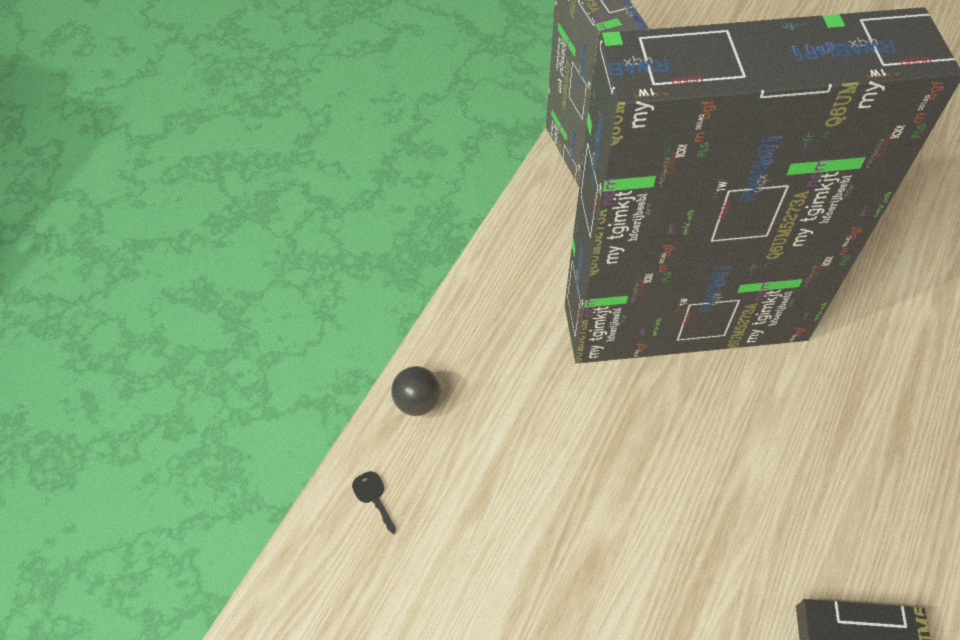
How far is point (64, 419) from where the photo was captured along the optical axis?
1471 mm

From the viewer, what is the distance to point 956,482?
68.0 centimetres

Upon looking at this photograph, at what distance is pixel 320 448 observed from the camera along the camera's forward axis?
143.8 centimetres

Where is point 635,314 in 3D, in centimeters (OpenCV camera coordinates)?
(11.9, -0.4, 68.2)

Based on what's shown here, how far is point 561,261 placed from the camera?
795mm

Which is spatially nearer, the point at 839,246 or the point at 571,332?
the point at 839,246

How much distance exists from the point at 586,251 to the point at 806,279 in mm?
172

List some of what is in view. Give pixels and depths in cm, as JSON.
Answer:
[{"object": "key", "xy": [372, 494], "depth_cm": 67.7}, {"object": "ball", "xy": [416, 391], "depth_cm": 68.5}]

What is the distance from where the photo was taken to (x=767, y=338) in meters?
0.737

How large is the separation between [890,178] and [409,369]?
36.7 centimetres

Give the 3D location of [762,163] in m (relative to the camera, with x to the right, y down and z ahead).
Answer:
(0.174, -0.096, 0.547)

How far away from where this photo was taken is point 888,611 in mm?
609

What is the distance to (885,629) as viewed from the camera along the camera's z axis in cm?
60.2

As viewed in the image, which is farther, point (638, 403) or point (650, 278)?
point (638, 403)

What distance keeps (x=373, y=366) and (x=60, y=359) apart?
0.541 meters

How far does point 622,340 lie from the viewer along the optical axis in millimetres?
714

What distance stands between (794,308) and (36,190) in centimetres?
154.0

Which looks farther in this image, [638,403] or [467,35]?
[467,35]
